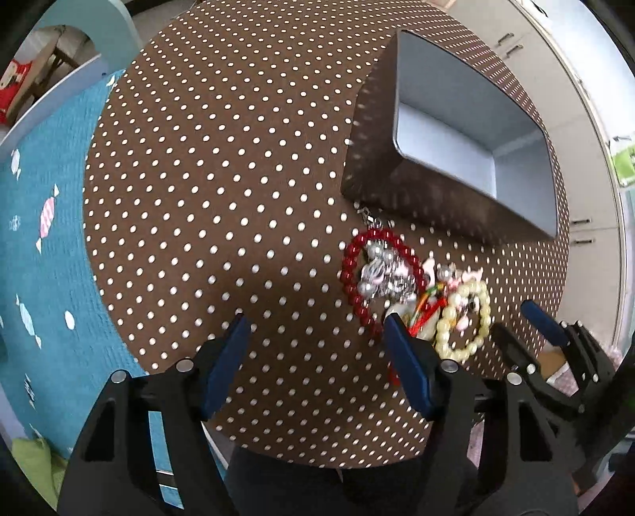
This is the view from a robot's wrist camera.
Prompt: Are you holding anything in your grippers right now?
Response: No, both of my grippers look open and empty.

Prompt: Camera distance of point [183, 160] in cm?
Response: around 11.6 centimetres

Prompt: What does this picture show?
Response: It shows a round table with a brown polka-dot cover, seen from above, with an open box and a pile of beaded jewelry on it and two black grippers with blue tips in front.

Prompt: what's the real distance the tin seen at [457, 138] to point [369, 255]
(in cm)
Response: around 12.6 centimetres

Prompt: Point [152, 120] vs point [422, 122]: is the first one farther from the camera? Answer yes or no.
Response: no

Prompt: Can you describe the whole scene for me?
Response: A round table with a brown and white polka-dot cover fills most of the view, and on it an open dark box with a pale inside sits near a heap of red, silver and cream beaded jewelry. Two black grippers with blue tips reach in from the bottom of the view. There is a blue patterned surface to the left and pale cabinets with handles to the right.

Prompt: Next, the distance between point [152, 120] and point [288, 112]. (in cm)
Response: around 9.1 centimetres

